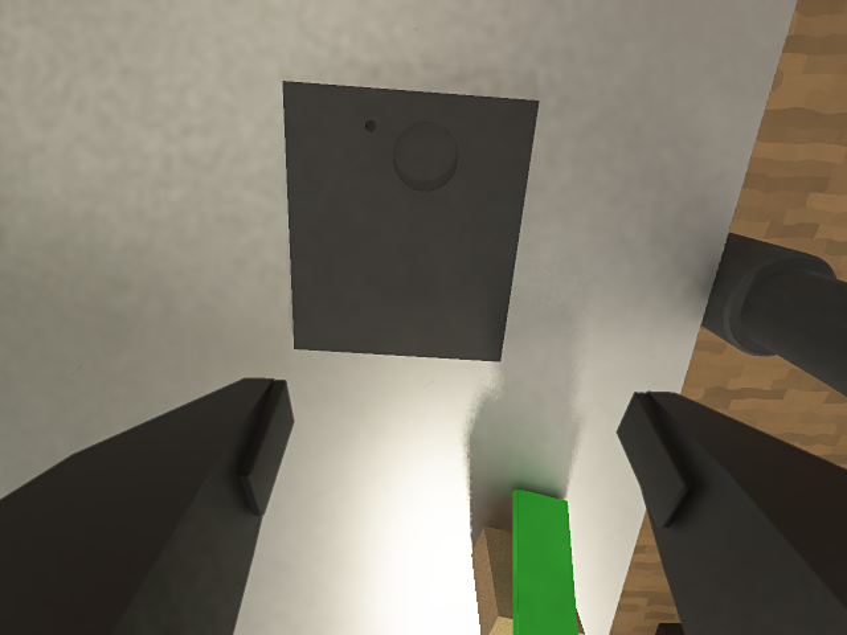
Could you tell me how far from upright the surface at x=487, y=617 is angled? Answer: 0°
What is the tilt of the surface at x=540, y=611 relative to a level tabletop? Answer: 61°
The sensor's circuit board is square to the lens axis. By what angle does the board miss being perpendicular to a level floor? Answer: 69°
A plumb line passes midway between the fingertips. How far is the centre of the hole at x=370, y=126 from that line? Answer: 82 mm
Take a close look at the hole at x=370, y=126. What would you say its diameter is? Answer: 8 mm
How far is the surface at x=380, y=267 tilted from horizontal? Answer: 0°
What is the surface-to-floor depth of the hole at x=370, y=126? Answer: 4 mm
